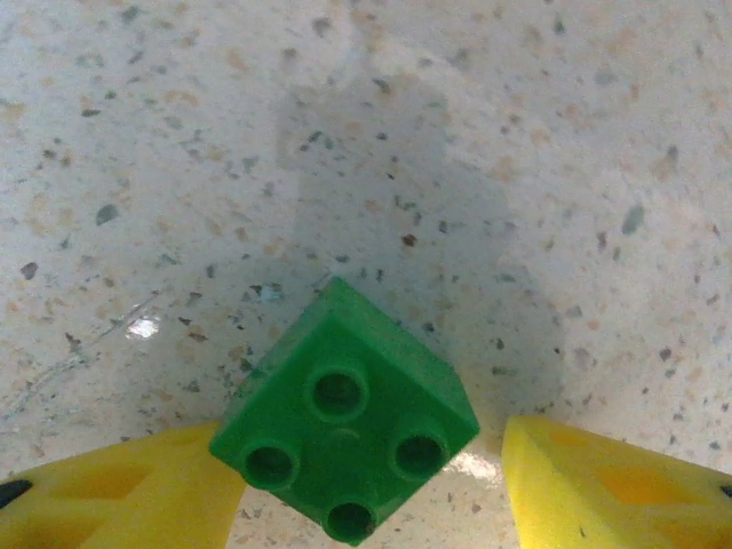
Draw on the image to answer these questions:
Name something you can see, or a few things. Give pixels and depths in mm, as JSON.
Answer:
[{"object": "green lego", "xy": [343, 424], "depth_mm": 67}]

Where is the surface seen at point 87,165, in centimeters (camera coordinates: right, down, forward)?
(-4.8, -1.9, 7.6)

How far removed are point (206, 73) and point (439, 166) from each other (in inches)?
1.65

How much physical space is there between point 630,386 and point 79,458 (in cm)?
10.2

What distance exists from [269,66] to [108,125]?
29 millimetres

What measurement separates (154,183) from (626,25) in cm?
8.4

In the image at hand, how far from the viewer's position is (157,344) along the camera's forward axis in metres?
0.086

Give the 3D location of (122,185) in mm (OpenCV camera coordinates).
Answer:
(-43, -15, 77)

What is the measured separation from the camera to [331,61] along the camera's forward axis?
0.239ft

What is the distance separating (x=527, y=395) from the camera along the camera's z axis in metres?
0.090

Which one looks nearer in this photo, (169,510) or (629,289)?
(169,510)

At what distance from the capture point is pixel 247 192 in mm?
78

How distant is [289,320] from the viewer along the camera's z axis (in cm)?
8.5

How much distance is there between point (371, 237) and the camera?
81 mm

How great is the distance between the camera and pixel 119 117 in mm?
74

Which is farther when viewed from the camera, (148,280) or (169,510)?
(148,280)

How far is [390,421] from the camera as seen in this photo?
67 millimetres
